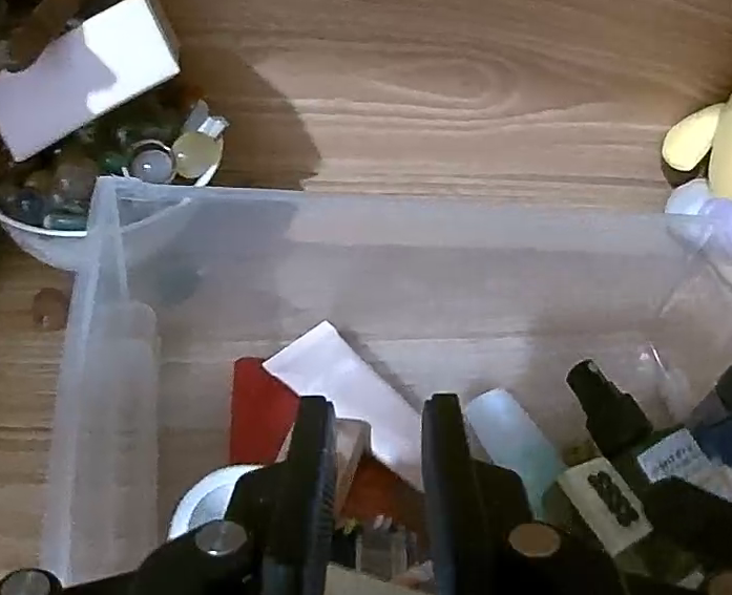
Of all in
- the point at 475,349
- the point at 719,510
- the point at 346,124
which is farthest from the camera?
the point at 346,124

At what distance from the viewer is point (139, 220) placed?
0.207 metres

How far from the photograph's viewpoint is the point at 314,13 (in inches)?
11.11

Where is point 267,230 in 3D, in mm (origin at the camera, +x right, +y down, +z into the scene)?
(-34, -23, 220)

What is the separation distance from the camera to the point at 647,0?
30.6 centimetres

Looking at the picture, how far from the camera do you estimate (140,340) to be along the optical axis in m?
0.229

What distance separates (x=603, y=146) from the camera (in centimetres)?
38.0

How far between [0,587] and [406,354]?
0.709ft

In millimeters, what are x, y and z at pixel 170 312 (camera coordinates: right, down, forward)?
(-76, 6, 244)

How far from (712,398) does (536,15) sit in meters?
0.209

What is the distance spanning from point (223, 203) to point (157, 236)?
0.090 ft

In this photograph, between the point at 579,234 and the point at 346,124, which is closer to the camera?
the point at 579,234

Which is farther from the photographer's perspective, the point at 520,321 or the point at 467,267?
the point at 520,321

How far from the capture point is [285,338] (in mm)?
258

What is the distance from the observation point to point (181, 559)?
0.077m

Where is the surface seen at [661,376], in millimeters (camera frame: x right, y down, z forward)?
(145, 40, 293)

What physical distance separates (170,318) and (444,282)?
110 millimetres

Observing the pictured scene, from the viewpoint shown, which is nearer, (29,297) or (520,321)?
(29,297)

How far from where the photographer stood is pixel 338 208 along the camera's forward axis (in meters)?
0.218

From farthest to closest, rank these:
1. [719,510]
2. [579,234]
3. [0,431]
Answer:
[579,234] > [0,431] > [719,510]

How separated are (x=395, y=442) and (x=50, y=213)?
0.493 feet

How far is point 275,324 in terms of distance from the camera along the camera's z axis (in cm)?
25.9

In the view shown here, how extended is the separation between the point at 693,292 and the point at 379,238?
16.1 cm
